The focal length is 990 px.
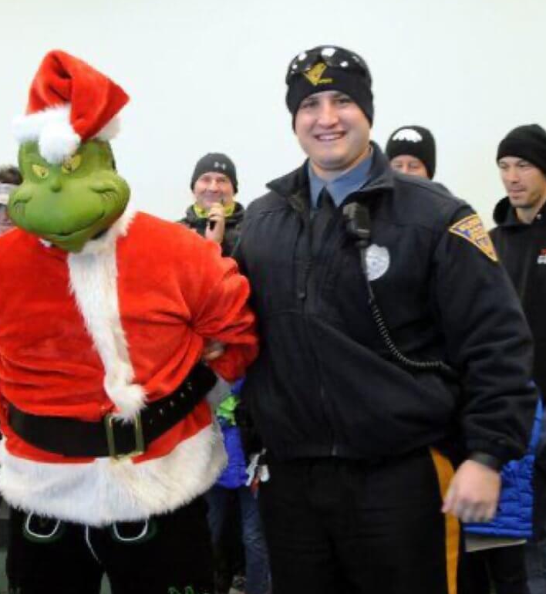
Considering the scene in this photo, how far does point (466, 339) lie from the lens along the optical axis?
1.78 m

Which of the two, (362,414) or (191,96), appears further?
(191,96)

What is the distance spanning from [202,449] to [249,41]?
111 inches

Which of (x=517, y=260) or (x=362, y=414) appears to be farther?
(x=517, y=260)

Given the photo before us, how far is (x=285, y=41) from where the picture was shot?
14.2 feet

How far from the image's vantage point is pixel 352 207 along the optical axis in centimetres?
183

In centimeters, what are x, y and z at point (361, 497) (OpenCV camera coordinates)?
(16, 36, 178)

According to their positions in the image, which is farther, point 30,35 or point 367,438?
point 30,35

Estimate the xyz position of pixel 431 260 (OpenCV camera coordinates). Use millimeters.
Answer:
(288, -67, 1807)

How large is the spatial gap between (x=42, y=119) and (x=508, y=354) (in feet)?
3.21

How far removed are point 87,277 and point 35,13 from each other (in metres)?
3.31

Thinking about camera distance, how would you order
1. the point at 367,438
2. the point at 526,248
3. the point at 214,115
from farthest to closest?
the point at 214,115 > the point at 526,248 > the point at 367,438

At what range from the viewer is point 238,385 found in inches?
108

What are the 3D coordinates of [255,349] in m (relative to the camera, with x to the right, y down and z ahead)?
(-0.03, 0.10, 1.94)

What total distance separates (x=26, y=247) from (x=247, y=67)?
2669 mm

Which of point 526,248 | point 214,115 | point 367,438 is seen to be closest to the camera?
point 367,438

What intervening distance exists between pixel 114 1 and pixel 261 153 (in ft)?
3.46

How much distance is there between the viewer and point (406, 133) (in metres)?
3.40

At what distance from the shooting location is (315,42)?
4.29m

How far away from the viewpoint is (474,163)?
159 inches

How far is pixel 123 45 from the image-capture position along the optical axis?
15.2ft

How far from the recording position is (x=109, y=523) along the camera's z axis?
190cm

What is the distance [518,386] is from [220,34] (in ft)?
10.2
